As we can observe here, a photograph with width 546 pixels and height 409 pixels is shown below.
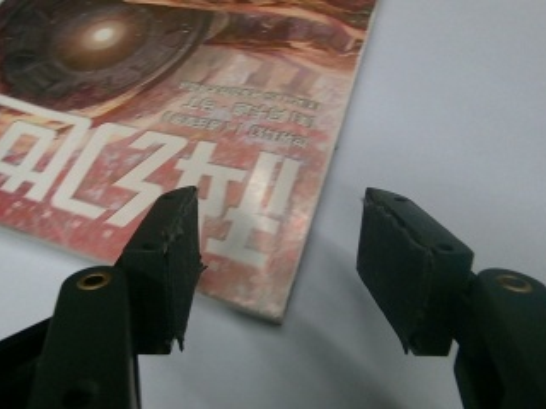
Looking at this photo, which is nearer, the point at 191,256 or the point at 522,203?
the point at 191,256

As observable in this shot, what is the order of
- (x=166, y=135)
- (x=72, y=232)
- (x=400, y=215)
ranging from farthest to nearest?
(x=166, y=135) → (x=72, y=232) → (x=400, y=215)

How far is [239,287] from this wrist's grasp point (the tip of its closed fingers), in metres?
0.02

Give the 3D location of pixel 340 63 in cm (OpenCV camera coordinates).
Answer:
(2.7, -5.7, 15.1)

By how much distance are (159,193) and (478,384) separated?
9.6 centimetres

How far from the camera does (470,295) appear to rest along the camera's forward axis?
0.232 ft

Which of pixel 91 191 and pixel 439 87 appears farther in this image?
pixel 439 87

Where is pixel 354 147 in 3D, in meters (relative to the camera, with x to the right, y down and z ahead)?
(0.030, -0.021, 0.139)

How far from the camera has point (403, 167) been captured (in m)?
0.13

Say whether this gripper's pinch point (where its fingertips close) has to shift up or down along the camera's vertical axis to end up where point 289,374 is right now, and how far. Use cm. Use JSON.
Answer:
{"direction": "down", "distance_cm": 4.1}

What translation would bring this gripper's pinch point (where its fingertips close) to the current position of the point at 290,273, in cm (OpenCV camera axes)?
(0.4, 1.5, 0.2)

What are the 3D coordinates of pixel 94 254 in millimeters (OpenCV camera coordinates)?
(-53, 15, 107)

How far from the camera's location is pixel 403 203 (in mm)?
89

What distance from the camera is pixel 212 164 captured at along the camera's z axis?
0.12 metres

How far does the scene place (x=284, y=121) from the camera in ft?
0.42

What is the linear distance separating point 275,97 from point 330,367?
92 millimetres

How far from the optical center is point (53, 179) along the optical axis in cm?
12.6

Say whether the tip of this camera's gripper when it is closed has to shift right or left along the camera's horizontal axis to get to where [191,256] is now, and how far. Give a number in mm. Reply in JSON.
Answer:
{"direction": "left", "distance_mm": 21}

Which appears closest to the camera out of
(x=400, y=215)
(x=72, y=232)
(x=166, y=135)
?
(x=400, y=215)

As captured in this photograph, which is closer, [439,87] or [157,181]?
[157,181]

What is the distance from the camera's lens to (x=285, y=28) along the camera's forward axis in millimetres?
161

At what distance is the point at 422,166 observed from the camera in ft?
0.44

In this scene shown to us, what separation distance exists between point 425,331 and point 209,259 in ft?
0.18

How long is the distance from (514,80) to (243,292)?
131 millimetres

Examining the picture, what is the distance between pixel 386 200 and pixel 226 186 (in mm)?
49

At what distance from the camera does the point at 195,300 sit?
105 mm

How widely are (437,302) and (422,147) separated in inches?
3.09
